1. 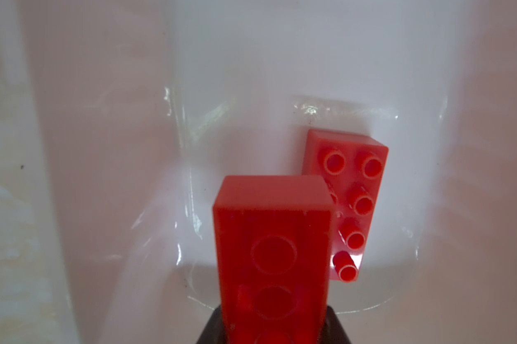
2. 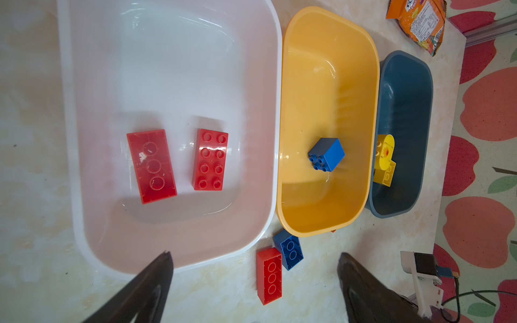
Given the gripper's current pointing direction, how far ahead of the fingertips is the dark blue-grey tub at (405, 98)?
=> approximately 30.4 centimetres
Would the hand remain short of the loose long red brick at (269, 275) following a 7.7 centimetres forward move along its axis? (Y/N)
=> Y
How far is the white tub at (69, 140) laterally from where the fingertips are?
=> left 11.8 centimetres
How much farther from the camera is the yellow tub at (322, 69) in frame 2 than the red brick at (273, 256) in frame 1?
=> 21.0 centimetres
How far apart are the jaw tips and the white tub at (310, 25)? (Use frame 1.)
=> approximately 11.1 centimetres
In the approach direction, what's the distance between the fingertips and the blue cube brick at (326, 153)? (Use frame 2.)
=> approximately 17.7 centimetres
